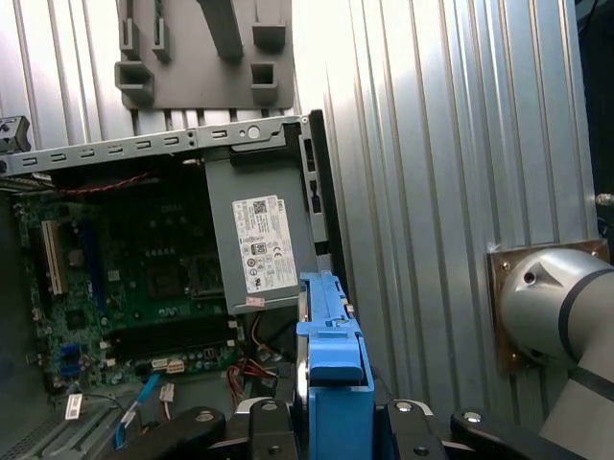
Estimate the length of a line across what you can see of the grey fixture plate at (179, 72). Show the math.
Actual span: about 20.1 cm
Edges: (122, 54), (292, 54)
Span in pixels = 292 - 122 = 170 px
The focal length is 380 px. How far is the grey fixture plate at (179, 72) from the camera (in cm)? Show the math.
Depth = focal length * actual span / span in pixels = 380 * 20.1 / 170 = 44.9 cm
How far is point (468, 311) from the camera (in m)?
0.493
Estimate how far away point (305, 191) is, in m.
0.312
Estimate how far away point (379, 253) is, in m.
0.488
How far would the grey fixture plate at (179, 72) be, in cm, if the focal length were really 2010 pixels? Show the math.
Depth = focal length * actual span / span in pixels = 2010 * 20.1 / 170 = 237.7 cm
